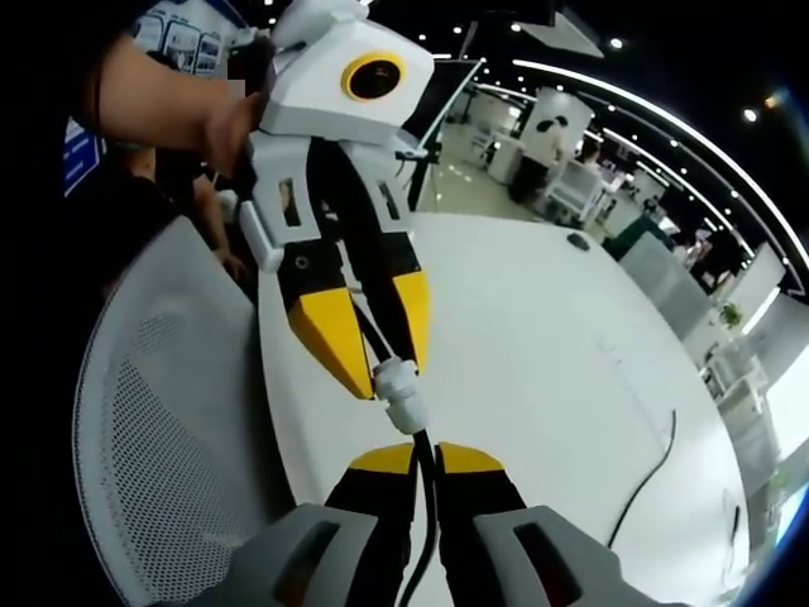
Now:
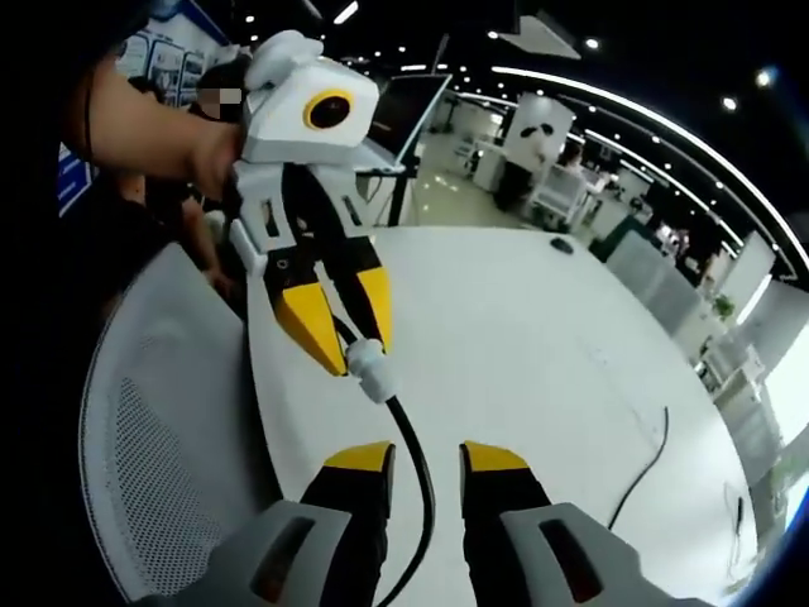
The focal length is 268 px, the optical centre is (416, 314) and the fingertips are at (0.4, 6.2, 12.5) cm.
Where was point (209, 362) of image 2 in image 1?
[216, 344]
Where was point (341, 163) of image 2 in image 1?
[382, 143]
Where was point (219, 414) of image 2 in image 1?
[225, 401]
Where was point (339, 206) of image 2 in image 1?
[374, 194]
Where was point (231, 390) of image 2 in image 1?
[240, 375]
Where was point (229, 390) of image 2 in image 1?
[237, 375]
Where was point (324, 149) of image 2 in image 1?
[362, 125]
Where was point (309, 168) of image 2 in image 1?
[341, 146]
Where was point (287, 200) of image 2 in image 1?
[312, 182]
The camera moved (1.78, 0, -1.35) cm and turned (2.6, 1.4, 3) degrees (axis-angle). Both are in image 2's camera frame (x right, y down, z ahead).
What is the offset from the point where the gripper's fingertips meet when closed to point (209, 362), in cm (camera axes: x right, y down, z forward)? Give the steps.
Match in image 1: (216, 344)
Lens distortion: too large to triangulate
Depth by eye ≈ 23.6 cm
Right of the camera ≈ -23.8 cm
Down from the camera ≈ 5.5 cm
Offset = (right, down, depth) - fingertips = (-23.8, 5.5, 23.6) - (0.4, 6.2, 12.5) = (-24.2, -0.7, 11.1) cm
Between the fingers? no
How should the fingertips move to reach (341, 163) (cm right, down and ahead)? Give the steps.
Match in image 1: (382, 143)
Lens distortion: too large to triangulate
Depth by eye ≈ 15.8 cm
Right of the camera ≈ -5.1 cm
Down from the camera ≈ -10.3 cm
Offset = (right, down, depth) - fingertips = (-5.1, -10.3, 15.8) - (0.4, 6.2, 12.5) = (-5.5, -16.5, 3.3) cm
Between the fingers? no
